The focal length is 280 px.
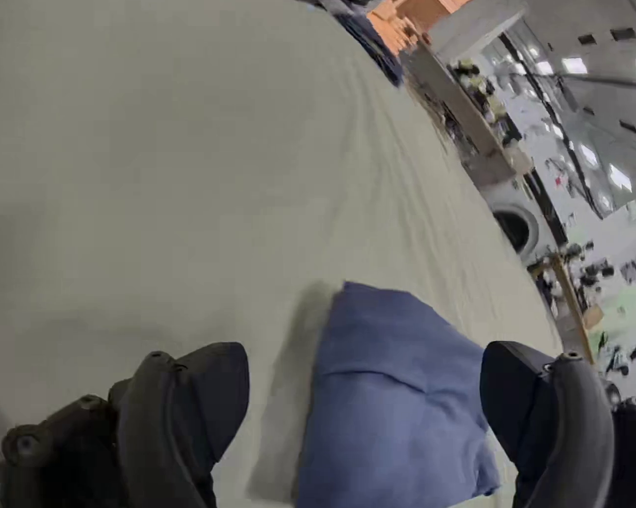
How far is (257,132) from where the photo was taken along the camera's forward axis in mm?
228

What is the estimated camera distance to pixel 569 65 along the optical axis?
360.8 centimetres

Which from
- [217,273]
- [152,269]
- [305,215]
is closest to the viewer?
[152,269]

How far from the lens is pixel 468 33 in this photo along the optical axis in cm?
381.6

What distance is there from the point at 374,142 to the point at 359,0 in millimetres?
3415

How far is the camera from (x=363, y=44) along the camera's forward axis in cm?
61.8

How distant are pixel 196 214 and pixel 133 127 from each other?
76mm

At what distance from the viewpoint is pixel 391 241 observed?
307mm

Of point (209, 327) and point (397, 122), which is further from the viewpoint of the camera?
point (397, 122)

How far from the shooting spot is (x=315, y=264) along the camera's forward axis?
0.719ft

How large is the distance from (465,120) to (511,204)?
1.786 ft

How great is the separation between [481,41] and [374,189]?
6.441m

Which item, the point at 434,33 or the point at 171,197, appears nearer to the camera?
the point at 171,197

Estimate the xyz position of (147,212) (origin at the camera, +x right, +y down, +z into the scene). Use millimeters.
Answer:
(-100, -21, 145)

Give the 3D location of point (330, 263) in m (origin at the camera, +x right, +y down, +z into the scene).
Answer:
(0.010, 0.008, 0.229)

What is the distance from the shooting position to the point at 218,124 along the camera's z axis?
0.662ft

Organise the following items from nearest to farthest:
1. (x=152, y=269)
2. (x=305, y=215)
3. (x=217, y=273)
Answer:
1. (x=152, y=269)
2. (x=217, y=273)
3. (x=305, y=215)

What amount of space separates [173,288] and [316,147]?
20.5 centimetres

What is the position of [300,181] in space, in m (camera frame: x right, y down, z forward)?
(-0.016, -0.063, 0.242)

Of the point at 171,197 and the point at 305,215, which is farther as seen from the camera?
the point at 305,215

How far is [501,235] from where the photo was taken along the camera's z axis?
888 mm

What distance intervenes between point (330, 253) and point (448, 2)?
21.828ft

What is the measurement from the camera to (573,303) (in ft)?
4.495
